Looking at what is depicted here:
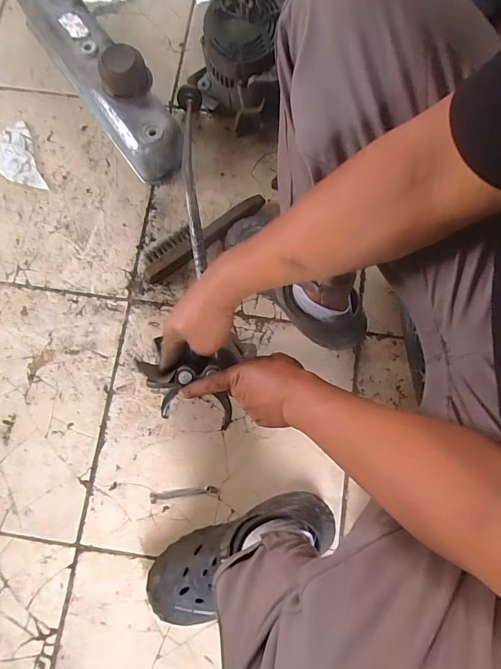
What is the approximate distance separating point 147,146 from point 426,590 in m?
0.697

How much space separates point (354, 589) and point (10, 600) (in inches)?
24.23

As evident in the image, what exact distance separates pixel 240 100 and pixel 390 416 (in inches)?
23.83

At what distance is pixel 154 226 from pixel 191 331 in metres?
0.386

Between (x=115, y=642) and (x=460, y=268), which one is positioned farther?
(x=115, y=642)

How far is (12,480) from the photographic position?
63.4cm

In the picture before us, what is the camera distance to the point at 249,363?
1.429 ft

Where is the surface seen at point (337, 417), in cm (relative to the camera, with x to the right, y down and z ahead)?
(7.2, 6.9, 32.2)

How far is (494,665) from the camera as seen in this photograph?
193 millimetres

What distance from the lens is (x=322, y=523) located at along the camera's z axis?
0.555m

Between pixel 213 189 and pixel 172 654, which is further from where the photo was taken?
pixel 213 189

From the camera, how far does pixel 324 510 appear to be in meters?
0.568

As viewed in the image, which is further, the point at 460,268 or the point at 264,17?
the point at 264,17

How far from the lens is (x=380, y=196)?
29.1 cm

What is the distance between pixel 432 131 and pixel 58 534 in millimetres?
708

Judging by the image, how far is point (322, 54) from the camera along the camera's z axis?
30.0 cm

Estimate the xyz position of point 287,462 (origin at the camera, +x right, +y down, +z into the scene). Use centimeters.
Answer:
(6.0, 20.6, 63.2)

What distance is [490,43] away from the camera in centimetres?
27.2

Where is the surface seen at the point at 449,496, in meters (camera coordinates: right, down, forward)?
(0.115, 0.093, 0.224)

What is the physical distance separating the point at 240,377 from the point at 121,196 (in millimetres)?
485

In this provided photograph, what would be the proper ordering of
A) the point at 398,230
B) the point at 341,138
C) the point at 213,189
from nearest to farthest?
the point at 398,230
the point at 341,138
the point at 213,189

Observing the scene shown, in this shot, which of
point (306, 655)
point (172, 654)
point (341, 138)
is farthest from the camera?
point (172, 654)

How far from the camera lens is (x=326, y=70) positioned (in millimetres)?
306
